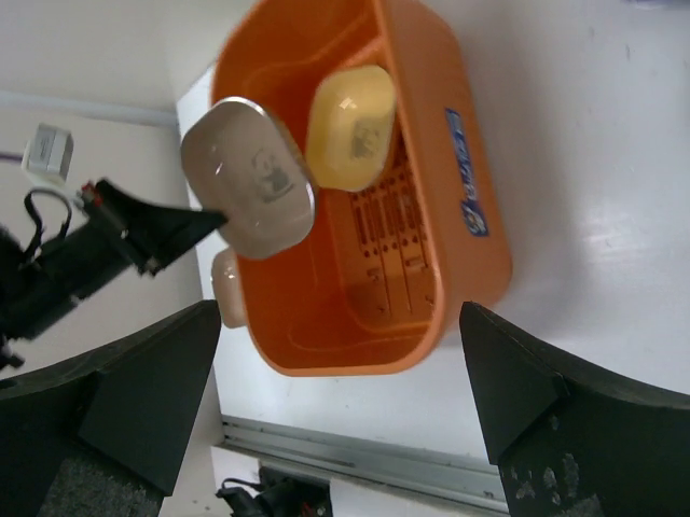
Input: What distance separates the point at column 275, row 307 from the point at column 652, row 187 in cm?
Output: About 39.7 cm.
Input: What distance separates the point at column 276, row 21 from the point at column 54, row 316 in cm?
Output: About 37.0 cm.
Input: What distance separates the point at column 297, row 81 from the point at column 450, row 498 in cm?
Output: About 55.9 cm.
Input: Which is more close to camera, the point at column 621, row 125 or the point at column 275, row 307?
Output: The point at column 621, row 125.
